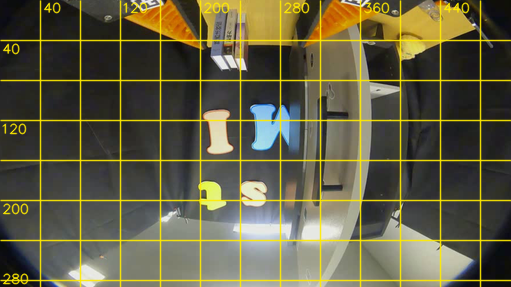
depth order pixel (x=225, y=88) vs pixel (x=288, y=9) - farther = Pixel (x=225, y=88)
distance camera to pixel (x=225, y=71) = 971 mm
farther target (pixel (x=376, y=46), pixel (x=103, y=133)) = Pixel (x=103, y=133)
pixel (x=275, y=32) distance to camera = 657 mm
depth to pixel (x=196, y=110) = 1031 mm
